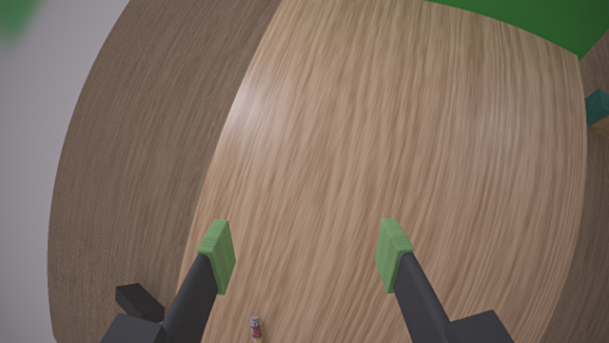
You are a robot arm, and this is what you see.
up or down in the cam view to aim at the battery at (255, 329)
Down.
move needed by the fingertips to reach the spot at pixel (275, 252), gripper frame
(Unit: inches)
Left by 1.5 inches / down by 5.4 inches / forward by 6.5 inches.
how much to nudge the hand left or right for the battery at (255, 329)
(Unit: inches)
Left by 2.6 inches.
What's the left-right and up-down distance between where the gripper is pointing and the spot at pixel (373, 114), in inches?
Right by 3.5 inches / up by 1.2 inches.
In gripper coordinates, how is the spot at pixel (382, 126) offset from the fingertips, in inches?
Right by 3.8 inches / up by 0.7 inches / forward by 8.1 inches.
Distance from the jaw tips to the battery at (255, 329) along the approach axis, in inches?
Approx. 4.1 inches.
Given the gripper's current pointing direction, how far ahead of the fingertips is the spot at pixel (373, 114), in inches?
Approx. 8.5 inches.
